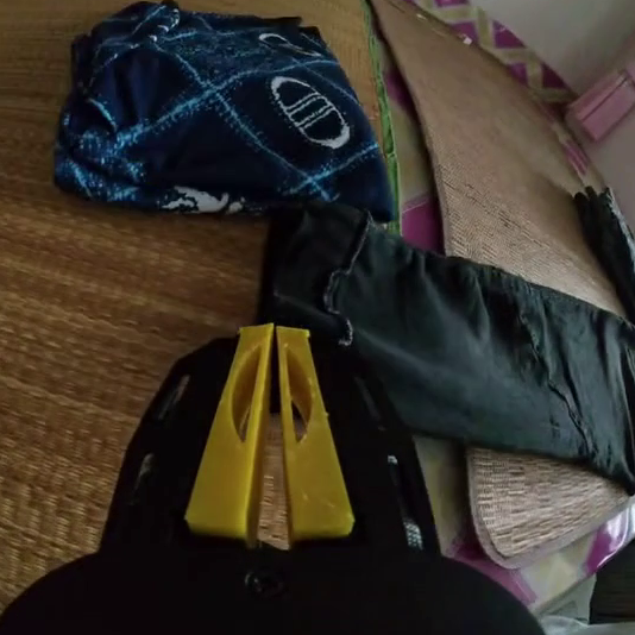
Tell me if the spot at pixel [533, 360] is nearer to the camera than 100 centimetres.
Yes.
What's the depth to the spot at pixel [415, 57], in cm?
72.7 centimetres.
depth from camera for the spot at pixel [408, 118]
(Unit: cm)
52.4 centimetres.
